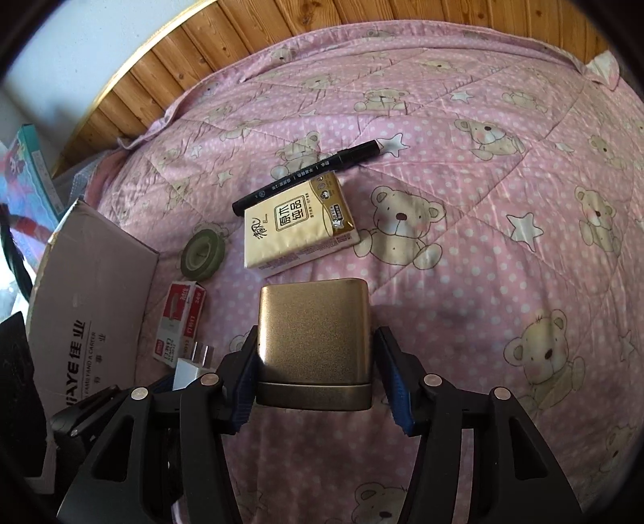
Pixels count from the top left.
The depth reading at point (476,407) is 62 mm.
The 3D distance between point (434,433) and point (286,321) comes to 68 mm.
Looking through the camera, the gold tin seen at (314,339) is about 91 mm away.
